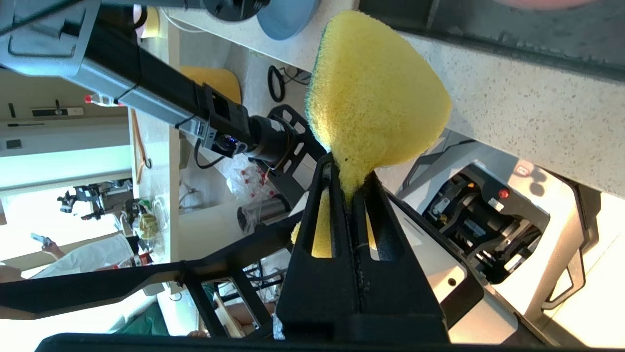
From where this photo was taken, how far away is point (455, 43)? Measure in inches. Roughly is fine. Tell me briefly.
The range from the camera to point (455, 43) is 16 in.
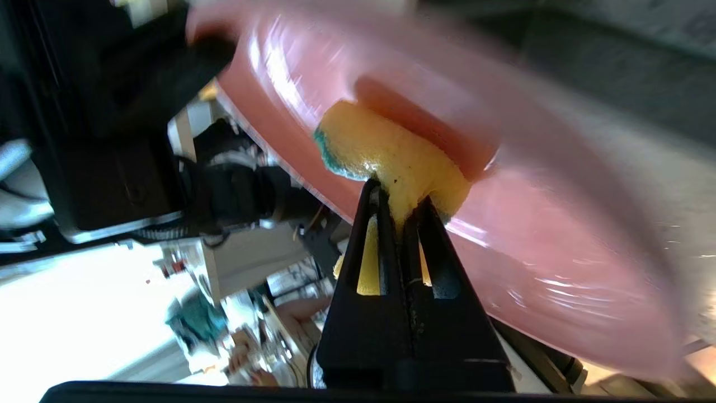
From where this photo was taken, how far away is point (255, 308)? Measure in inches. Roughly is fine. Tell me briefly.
The range from the camera to point (255, 308) is 77 in.
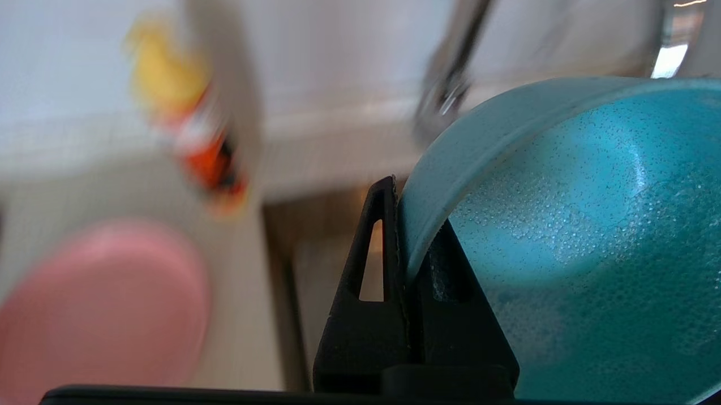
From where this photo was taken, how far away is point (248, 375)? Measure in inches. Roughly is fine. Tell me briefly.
The range from the camera to point (248, 375) is 14 in.
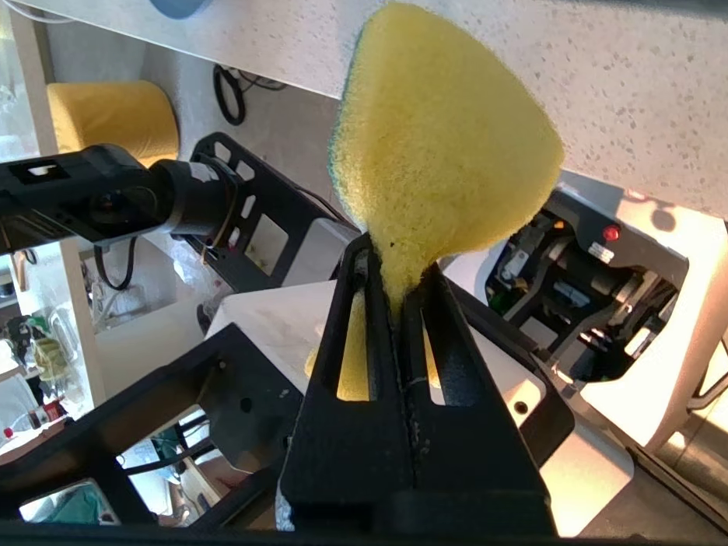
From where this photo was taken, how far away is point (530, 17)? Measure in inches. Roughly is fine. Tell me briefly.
The range from the camera to point (530, 17) is 13 in.
